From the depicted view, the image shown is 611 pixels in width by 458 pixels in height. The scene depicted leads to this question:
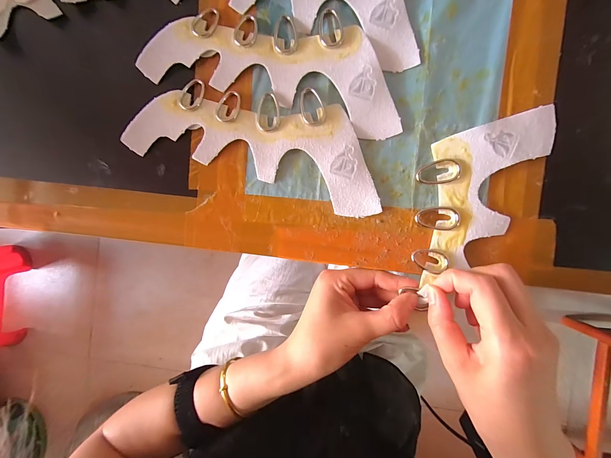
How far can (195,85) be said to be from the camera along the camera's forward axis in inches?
8.93

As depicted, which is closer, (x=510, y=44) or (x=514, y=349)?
(x=514, y=349)

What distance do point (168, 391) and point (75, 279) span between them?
1.10 m

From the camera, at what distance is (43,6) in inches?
9.14

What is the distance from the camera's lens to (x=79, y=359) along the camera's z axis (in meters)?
1.02

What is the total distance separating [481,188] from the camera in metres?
0.21

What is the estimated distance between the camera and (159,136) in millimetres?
229

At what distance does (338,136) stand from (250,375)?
21.4cm

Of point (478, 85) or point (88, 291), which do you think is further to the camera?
point (88, 291)

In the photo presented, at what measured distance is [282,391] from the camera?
0.686ft

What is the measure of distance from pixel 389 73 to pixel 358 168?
0.272 ft

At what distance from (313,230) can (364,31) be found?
16.8 centimetres

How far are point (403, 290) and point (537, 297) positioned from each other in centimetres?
117.7

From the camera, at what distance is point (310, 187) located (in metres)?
0.23

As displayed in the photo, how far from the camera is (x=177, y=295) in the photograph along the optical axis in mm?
1085

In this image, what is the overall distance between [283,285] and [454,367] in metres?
0.25

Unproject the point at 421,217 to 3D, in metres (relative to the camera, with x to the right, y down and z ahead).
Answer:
(0.098, -0.010, 0.221)

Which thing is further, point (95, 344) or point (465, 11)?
point (95, 344)

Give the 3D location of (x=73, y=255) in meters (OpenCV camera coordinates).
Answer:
(-0.899, 0.103, 1.012)

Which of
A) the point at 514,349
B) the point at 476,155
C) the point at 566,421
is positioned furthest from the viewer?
the point at 566,421

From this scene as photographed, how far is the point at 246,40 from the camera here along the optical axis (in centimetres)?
22.1

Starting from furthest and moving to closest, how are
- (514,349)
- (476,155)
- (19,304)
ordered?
1. (19,304)
2. (476,155)
3. (514,349)

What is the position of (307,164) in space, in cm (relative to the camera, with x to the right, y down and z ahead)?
(0.2, -5.5, 22.4)
